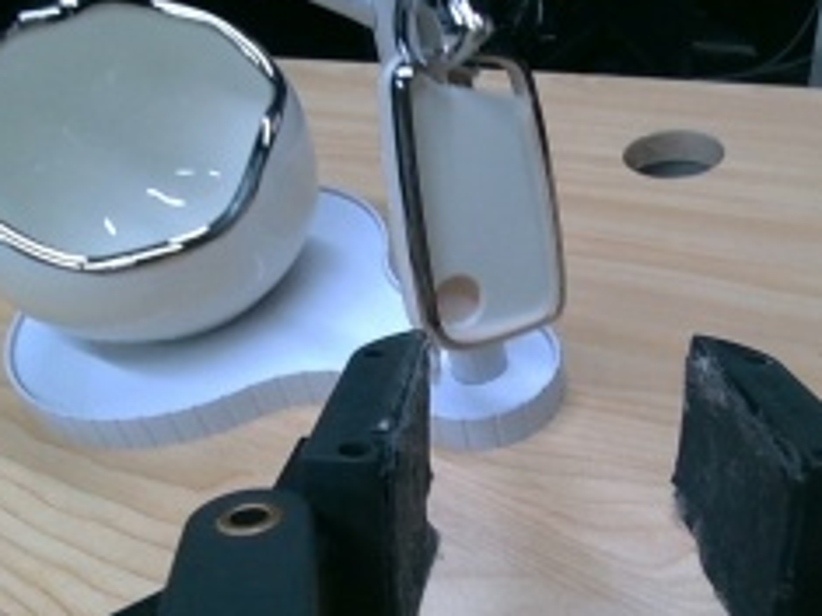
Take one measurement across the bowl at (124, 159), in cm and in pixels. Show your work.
Real size: about 12.8 cm
Edge pixels: (1, 292), (251, 42)
Size in the image = sqrt((251 - 1)^2 + (292 - 42)^2) = 354 px
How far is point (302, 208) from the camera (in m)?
0.291
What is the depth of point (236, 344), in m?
0.297
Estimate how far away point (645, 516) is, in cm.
22.7
